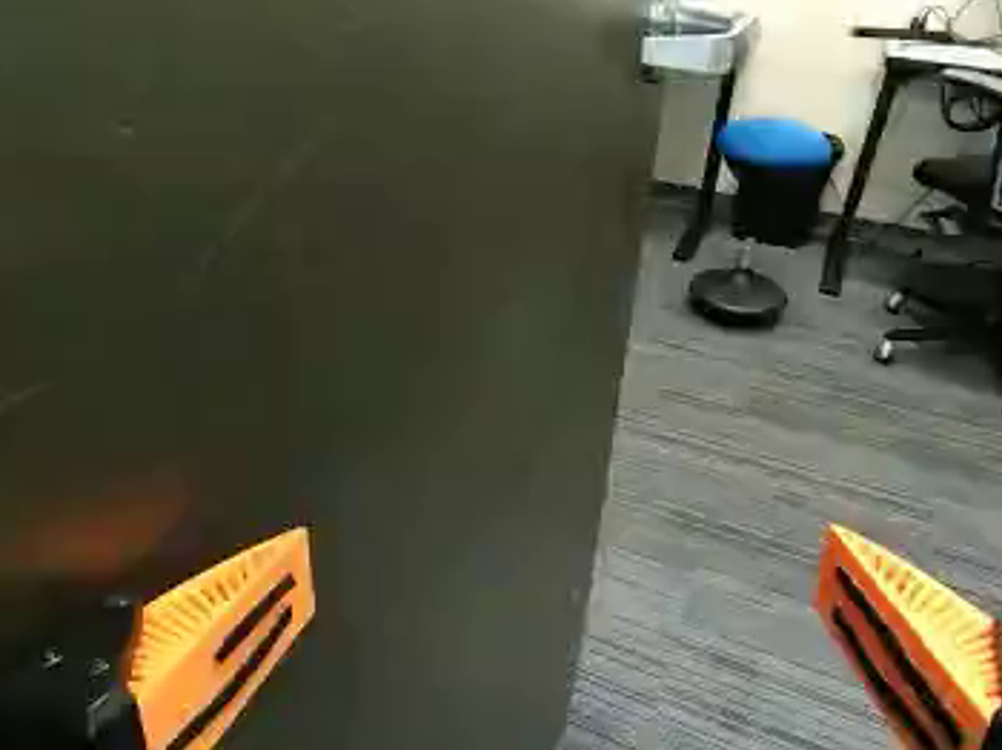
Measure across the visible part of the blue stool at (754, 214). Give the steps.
Actual size ≈ 60.9 cm
Endpoints: (715, 322), (789, 120)
Apparent size = √((789 - 715)² + (322 - 120)²) = 215 px
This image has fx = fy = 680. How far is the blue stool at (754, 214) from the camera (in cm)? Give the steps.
Depth = focal length · actual size / apparent size = 680 · 60.9 / 215 = 192.6 cm
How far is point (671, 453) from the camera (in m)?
1.644
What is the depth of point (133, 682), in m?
0.120
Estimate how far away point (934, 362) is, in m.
2.064
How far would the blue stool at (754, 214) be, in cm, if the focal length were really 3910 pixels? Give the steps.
Depth = focal length · actual size / apparent size = 3910 · 60.9 / 215 = 1107.5 cm
